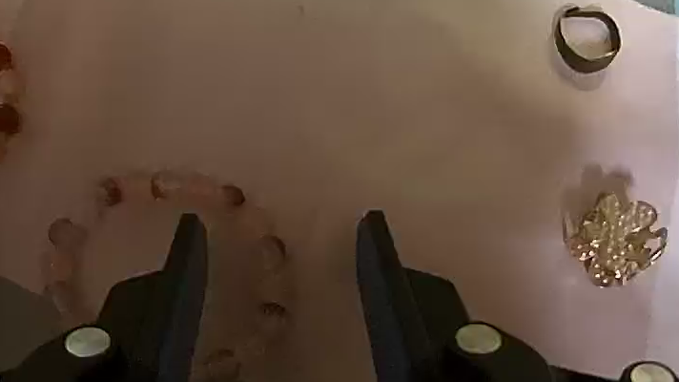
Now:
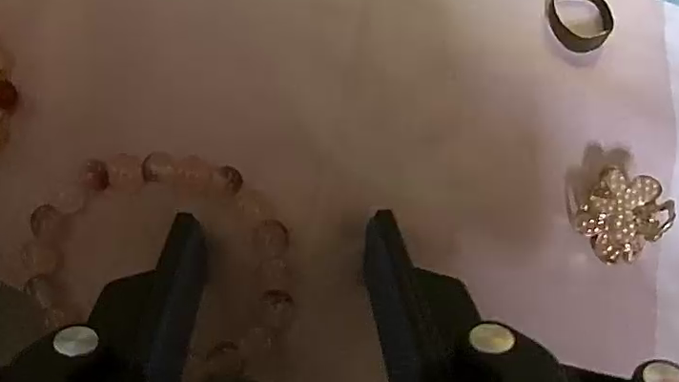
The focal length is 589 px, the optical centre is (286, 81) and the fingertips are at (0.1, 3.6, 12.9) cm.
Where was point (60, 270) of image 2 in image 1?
[75, 277]
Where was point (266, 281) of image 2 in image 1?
[263, 293]
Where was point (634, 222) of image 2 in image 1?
[626, 248]
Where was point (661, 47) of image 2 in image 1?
[671, 66]
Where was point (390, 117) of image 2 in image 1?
[390, 138]
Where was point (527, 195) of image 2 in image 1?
[523, 216]
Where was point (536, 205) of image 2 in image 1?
[531, 227]
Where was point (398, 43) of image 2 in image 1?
[402, 64]
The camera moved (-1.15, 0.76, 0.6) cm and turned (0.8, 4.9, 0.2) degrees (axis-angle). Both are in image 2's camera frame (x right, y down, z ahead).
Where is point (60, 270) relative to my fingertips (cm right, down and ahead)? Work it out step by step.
Same point in image 1: (75, 277)
Lens distortion: large, but it mostly cancels out here
Corrected for the turn = (75, 277) rotated by (-0.8, -4.9, -0.2) degrees = (16, 294)
Parallax in x = 16 - 60 = -44 px
Pixels from centre = 16 - 286 = -270 px
Depth = (focal length * move right - pixels from centre * move ahead) / parallax = (589 * (-1.15) - (-270) * 0.6) / (-44) = (-677.35 - (-162)) / (-44) = -515.35 / (-44) = 11.7 cm
Right of the camera ≈ -4.9 cm
Down from the camera ≈ 4.1 cm
From the fingertips = (right, down, depth) - fingertips = (-4.9, 4.1, 11.7) - (0.1, 3.6, 12.9) = (-5.0, 0.5, -1.2) cm
Is that point where the fingertips would close? no
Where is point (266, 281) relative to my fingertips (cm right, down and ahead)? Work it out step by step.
Same point in image 1: (263, 293)
Lens distortion: small
Corrected for the turn = (263, 293) rotated by (-0.8, -4.9, -0.2) degrees = (213, 304)
Parallax in x = 213 - 266 = -53 px
Pixels from centre = 213 - 286 = -73 px
Depth = (focal length * move right - pixels from centre * move ahead) / parallax = (589 * (-1.15) - (-73) * 0.6) / (-53) = (-677.35 - (-43.8)) / (-53) = -633.55 / (-53) = 12.0 cm
Right of the camera ≈ -0.4 cm
Down from the camera ≈ 4.2 cm
From the fingertips = (right, down, depth) - fingertips = (-0.4, 4.2, 12.0) - (0.1, 3.6, 12.9) = (-0.5, 0.6, -0.9) cm
Is that point where the fingertips would close? yes
